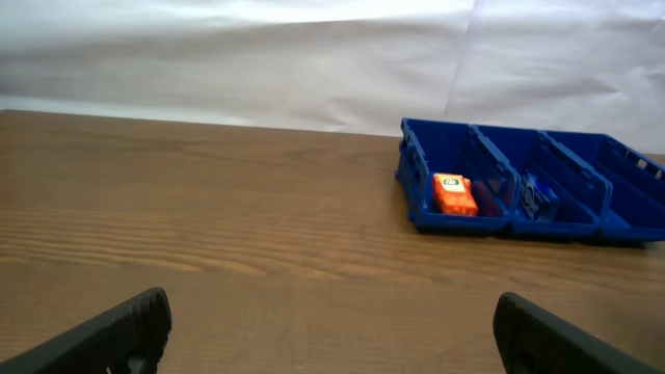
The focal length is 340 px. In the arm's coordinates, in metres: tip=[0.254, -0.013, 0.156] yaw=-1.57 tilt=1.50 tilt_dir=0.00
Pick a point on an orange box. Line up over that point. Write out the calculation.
Orange box: pixel (453, 197)
Where the gripper would land: below the picture
Gap right in the picture ≈ 0.136 m
Gap up in the picture ≈ 0.261 m
Picture right, in the arm's axes = (cos(yaw), sin(yaw)) = (cos(-1.57), sin(-1.57)) = (0.001, -1.000)
Picture up, in the arm's axes = (-sin(yaw), cos(yaw)) = (1.000, 0.001)
Move = gap right * picture right + gap up * picture up = 0.136 * (0.001, -1.000) + 0.261 * (1.000, 0.001) = (0.261, -0.136) m
New position = tip + move = (0.254, -0.013) + (0.261, -0.136) = (0.515, -0.149) m
Distance to move = sqrt(0.261^2 + (-0.136)^2) = 0.294 m
Lined up before the move (within 0.02 m)? 0.294 >= 0.02, so no
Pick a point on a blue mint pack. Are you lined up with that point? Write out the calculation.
Blue mint pack: pixel (538, 198)
Where the gripper would land: below the picture
Gap right in the picture ≈ 0.244 m
Gap up in the picture ≈ 0.284 m
Picture right, in the arm's axes = (cos(yaw), sin(yaw)) = (cos(-1.57), sin(-1.57)) = (0.001, -1.000)
Picture up, in the arm's axes = (-sin(yaw), cos(yaw)) = (1.000, 0.001)
Move = gap right * picture right + gap up * picture up = 0.244 * (0.001, -1.000) + 0.284 * (1.000, 0.001) = (0.284, -0.244) m
New position = tip + move = (0.254, -0.013) + (0.284, -0.244) = (0.538, -0.257) m
Distance to move = sqrt(0.284^2 + (-0.244)^2) = 0.374 m
Lined up (within 0.02 m)? 0.374 >= 0.02, so no
